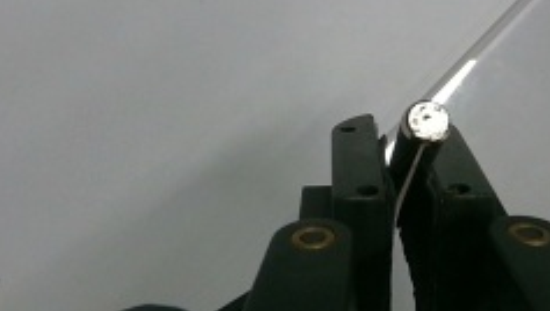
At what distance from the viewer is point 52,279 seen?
11.9 centimetres

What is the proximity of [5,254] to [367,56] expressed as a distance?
0.325 feet

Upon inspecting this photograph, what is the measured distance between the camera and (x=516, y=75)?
0.472 feet

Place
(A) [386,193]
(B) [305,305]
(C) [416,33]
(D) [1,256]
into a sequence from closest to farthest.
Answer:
1. (B) [305,305]
2. (A) [386,193]
3. (D) [1,256]
4. (C) [416,33]

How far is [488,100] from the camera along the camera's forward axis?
0.14 metres

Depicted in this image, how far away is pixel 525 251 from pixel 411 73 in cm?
8.3

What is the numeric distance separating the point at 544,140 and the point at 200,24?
0.10 metres

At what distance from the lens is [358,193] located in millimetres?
82

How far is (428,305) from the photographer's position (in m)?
0.08

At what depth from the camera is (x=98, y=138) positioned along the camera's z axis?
0.13m

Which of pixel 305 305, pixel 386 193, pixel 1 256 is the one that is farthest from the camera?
pixel 1 256

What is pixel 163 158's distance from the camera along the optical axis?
0.417 ft

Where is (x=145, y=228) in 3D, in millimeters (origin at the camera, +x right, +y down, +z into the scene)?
(-30, 17, 123)

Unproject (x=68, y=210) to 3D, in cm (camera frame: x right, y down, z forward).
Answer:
(-4.6, 1.3, 12.2)

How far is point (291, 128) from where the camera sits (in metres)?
0.13

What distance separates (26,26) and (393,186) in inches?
3.81

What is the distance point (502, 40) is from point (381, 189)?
92 millimetres

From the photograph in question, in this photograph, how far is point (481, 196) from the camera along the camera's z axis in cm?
7.6

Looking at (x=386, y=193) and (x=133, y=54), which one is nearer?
(x=386, y=193)

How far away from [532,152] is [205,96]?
0.307 feet

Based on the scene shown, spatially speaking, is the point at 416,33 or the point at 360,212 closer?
the point at 360,212

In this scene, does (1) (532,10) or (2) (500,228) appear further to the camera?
(1) (532,10)

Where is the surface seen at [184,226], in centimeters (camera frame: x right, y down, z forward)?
(-2.1, 1.7, 12.4)
